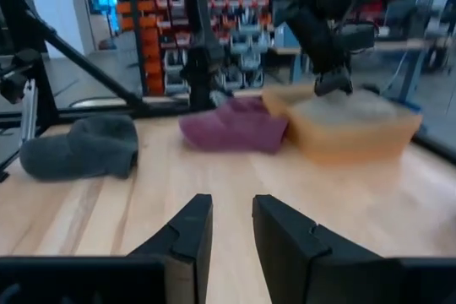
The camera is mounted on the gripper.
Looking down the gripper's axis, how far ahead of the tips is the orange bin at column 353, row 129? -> ~33 centimeters.
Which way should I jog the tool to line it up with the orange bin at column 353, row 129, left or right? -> Right.
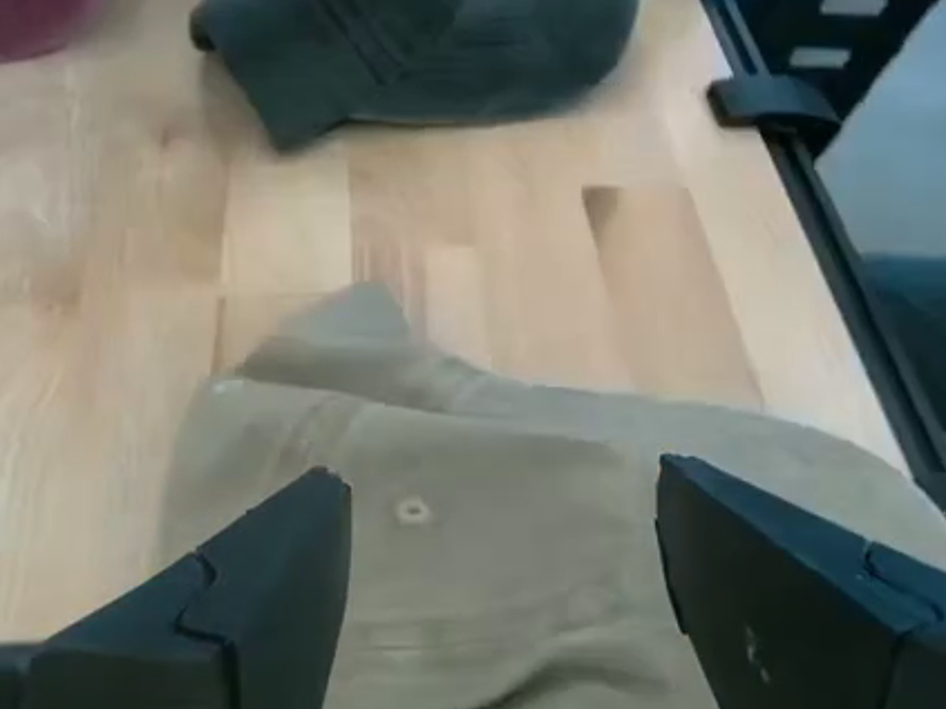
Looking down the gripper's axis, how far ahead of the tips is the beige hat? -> ~3 centimeters.
